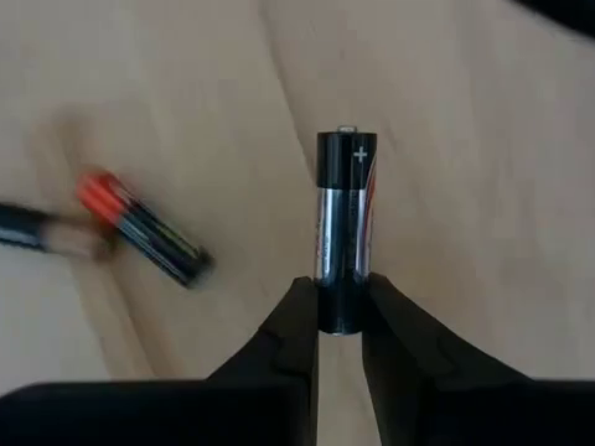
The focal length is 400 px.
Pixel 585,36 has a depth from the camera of 5.6 in.
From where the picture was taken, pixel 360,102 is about 5.6 in away.
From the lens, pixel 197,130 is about 5.6 in away.
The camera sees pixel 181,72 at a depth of 5.5 in.
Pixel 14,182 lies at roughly 5.5 in from the camera.
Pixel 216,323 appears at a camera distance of 5.6 in.
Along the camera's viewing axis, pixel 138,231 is 5.1 in out.
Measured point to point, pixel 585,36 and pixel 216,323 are 6.6 in apart.
